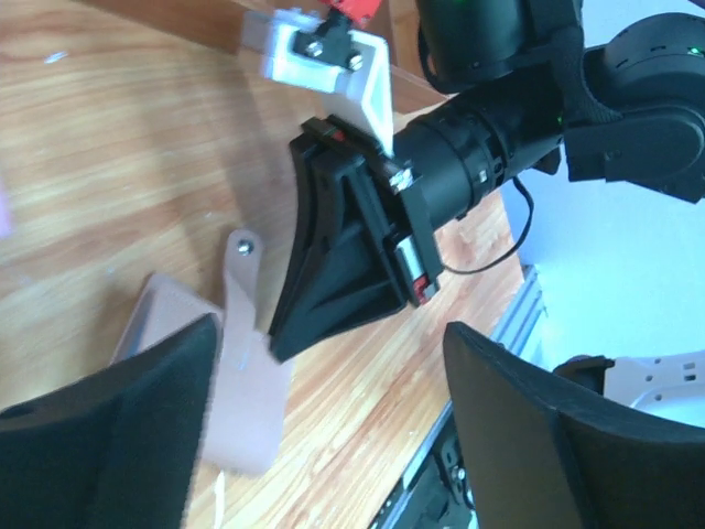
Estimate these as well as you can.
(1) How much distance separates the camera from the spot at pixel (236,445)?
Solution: Close to 24.9 cm.
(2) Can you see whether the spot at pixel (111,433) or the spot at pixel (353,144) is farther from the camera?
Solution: That would be the spot at pixel (353,144).
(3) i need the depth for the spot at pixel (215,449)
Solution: It's 24.1 cm away.
